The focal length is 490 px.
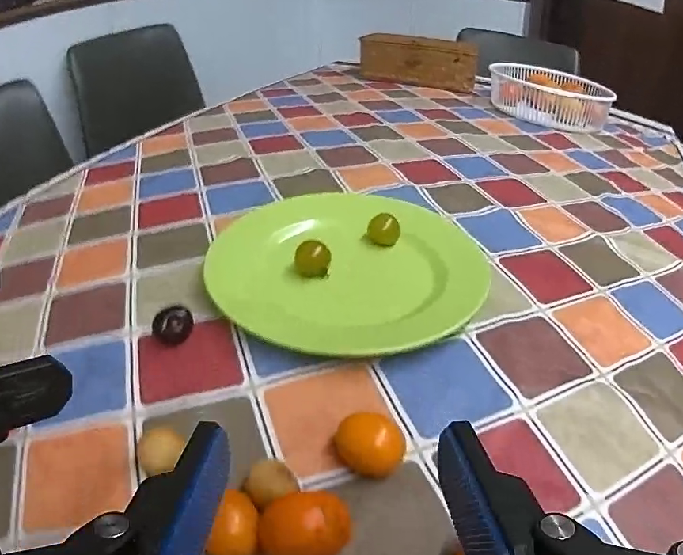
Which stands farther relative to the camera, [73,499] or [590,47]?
[590,47]

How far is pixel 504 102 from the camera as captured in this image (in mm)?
856

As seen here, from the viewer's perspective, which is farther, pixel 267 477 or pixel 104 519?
pixel 267 477

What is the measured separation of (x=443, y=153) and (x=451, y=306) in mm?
358

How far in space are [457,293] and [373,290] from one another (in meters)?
0.063

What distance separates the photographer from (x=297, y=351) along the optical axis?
1.042 ft

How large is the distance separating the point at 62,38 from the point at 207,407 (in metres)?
1.105

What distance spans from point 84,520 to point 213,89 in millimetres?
1516

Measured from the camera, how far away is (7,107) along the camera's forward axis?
2.533 ft

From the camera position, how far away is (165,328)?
1.011ft

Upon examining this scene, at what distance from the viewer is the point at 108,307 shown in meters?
0.350

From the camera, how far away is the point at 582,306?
368 mm

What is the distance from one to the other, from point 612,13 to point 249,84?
1.726 metres

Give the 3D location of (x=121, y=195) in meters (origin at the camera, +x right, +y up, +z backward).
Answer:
(-0.255, 0.098, -0.522)

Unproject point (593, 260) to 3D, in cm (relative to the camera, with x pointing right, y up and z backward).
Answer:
(24.3, 1.9, -42.7)

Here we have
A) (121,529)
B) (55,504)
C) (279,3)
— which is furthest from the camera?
(279,3)

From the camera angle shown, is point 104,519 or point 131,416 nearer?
point 104,519

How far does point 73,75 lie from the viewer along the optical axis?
95.8cm

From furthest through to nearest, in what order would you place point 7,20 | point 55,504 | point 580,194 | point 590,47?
point 590,47, point 7,20, point 580,194, point 55,504

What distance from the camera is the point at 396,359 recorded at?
0.314 metres

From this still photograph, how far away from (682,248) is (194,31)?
1418 millimetres

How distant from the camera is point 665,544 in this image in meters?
0.193

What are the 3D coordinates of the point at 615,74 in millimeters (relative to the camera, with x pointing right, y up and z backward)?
(1339, 1010, -1975)
